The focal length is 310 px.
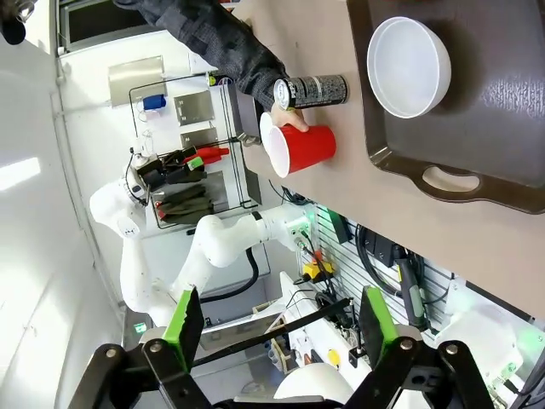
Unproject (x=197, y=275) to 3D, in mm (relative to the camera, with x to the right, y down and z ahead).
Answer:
(-269, 219, 1015)

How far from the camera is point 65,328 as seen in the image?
7.567 ft

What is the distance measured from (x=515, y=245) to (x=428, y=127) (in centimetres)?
17.5

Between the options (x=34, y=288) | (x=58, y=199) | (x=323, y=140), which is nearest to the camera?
(x=323, y=140)

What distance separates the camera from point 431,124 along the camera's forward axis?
1.098 feet

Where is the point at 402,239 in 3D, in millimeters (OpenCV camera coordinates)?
(194, 43, 450)

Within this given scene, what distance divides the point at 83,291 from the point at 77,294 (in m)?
0.156

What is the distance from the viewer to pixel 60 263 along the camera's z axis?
2.705 m

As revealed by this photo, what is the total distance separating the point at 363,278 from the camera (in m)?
0.860

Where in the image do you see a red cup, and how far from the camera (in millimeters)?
(302,150), 534 millimeters

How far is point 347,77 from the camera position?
0.468m

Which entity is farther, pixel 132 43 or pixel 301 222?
pixel 132 43

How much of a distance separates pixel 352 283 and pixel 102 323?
3637 millimetres

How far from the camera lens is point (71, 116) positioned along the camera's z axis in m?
3.649

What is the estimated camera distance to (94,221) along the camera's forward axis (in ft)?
13.114

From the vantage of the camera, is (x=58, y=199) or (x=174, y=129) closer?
(x=58, y=199)

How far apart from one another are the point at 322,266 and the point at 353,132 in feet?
2.035

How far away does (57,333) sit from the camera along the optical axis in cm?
212.9
